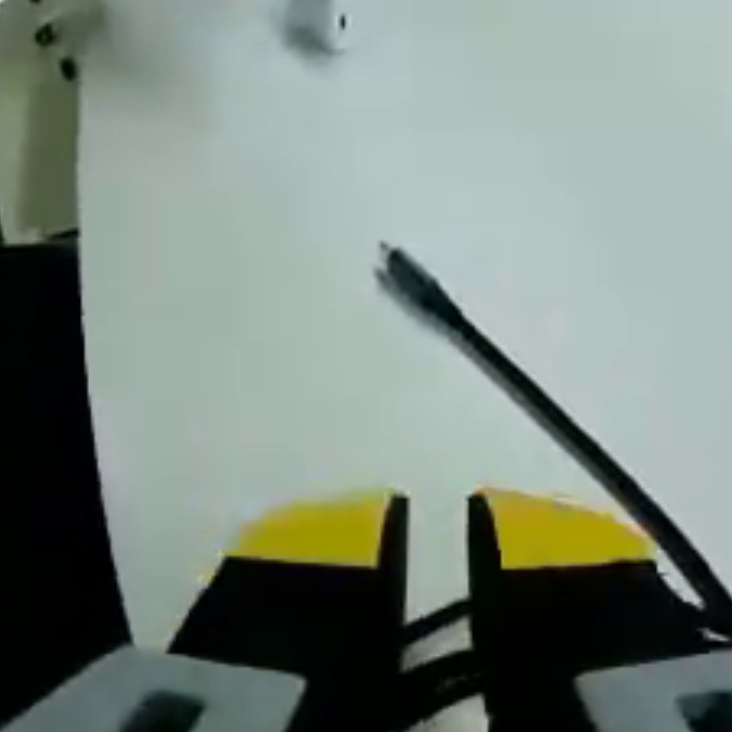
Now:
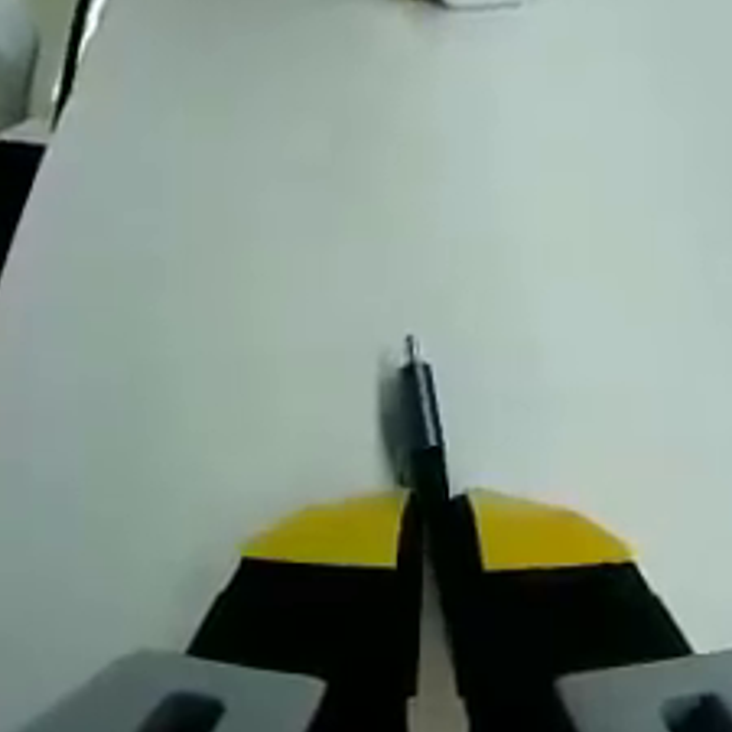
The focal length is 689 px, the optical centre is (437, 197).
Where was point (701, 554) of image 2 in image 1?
[595, 312]
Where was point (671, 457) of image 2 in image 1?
[556, 266]
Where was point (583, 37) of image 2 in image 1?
[424, 55]
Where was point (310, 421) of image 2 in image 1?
[323, 296]
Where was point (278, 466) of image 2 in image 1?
[312, 325]
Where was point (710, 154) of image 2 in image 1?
[531, 105]
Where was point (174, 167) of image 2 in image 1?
[170, 185]
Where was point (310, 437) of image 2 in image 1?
[326, 305]
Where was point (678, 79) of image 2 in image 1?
[497, 67]
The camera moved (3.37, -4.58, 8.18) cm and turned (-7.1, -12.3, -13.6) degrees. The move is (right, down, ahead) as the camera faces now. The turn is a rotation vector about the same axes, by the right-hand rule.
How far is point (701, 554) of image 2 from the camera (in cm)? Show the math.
Match in image 1: (595, 312)
Lens distortion: too large to triangulate
Depth ≈ 12.0 cm
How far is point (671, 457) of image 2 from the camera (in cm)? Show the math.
Match in image 1: (556, 266)
Lens distortion: too large to triangulate
Depth ≈ 13.5 cm
